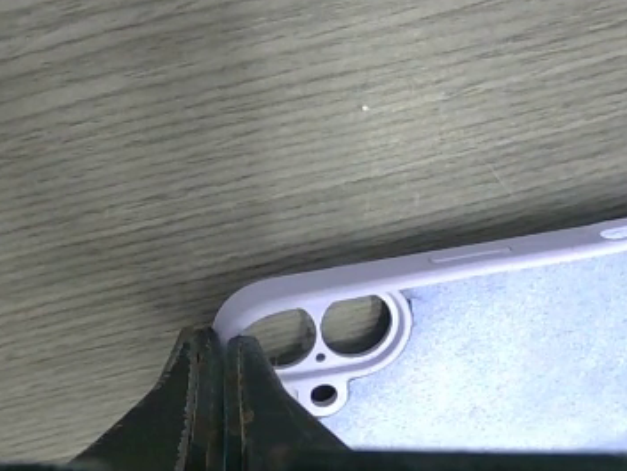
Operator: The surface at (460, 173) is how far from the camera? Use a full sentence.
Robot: From where the picture was taken, the surface at (460, 173) is about 15.8 cm away.
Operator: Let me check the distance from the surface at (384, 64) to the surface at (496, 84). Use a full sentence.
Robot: The vector from the surface at (384, 64) to the surface at (496, 84) has a length of 2.5 cm.
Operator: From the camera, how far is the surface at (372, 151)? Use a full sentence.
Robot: The depth of the surface at (372, 151) is 15.0 cm.
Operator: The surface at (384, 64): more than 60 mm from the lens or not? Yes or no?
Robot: Yes
